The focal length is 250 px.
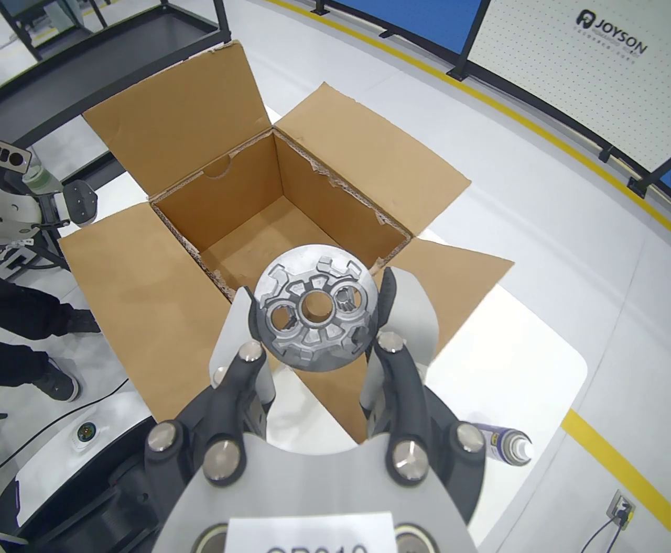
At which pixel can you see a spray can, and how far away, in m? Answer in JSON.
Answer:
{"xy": [498, 438], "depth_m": 0.319}

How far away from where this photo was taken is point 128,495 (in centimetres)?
63.9

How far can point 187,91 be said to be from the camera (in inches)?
12.81

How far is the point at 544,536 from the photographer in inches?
30.89

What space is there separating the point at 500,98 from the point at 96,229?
259.8 cm

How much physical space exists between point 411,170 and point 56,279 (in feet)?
4.93

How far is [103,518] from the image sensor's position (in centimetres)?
58.8

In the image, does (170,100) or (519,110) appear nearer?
(170,100)

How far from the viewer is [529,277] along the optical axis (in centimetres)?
121.4

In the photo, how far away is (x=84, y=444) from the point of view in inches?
23.51

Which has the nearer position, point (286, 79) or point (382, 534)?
point (382, 534)

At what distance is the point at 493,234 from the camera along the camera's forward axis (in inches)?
51.46

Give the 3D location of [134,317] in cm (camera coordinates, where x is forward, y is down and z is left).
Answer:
(27.3, 4.1, 20.8)

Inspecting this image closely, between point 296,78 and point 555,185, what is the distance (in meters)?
1.90

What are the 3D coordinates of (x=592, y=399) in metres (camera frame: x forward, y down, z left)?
(0.995, 0.509, -1.146)

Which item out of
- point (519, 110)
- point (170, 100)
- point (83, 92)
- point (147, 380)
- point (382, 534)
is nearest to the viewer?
point (382, 534)

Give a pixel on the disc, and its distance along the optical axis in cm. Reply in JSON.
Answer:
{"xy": [314, 315], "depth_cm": 10.4}

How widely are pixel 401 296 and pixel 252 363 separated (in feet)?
0.19

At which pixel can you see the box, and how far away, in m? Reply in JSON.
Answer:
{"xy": [282, 173], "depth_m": 0.492}

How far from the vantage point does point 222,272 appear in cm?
47.6
